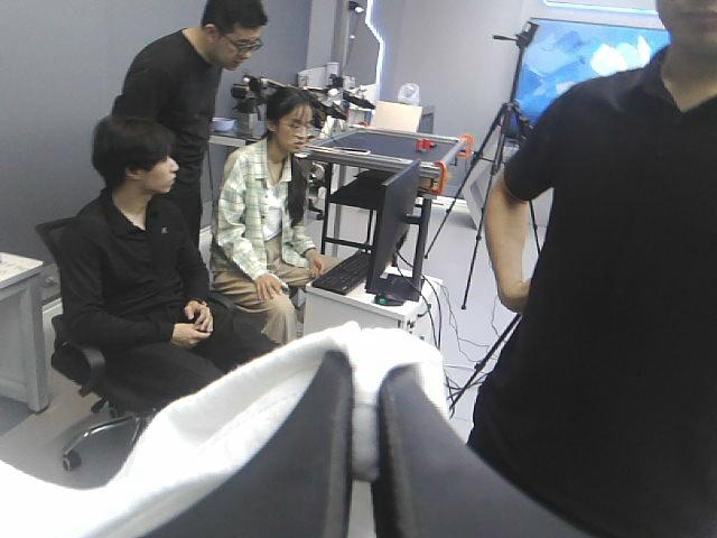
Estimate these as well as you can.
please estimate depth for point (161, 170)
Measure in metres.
1.659 m.
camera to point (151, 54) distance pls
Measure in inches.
65.6 in.
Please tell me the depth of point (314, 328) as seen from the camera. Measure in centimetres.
214.5 cm.
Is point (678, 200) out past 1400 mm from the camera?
No.
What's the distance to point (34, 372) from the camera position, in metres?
2.138 m.
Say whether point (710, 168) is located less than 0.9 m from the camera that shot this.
Yes.
